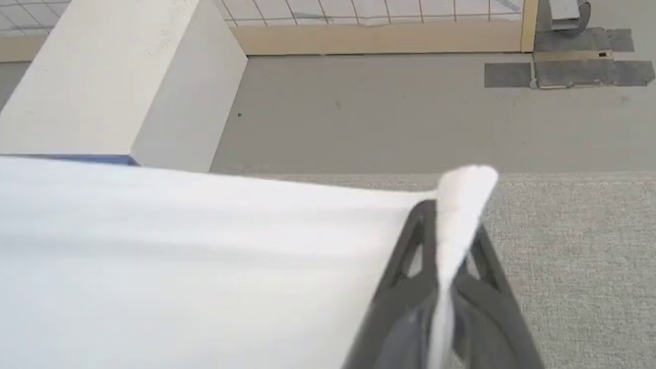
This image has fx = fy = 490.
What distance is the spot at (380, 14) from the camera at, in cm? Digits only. 71.7
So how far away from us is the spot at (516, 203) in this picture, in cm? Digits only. 22.9
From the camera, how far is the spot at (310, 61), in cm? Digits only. 83.9
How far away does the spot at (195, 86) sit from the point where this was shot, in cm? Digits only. 74.0
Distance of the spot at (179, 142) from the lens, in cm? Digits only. 70.9
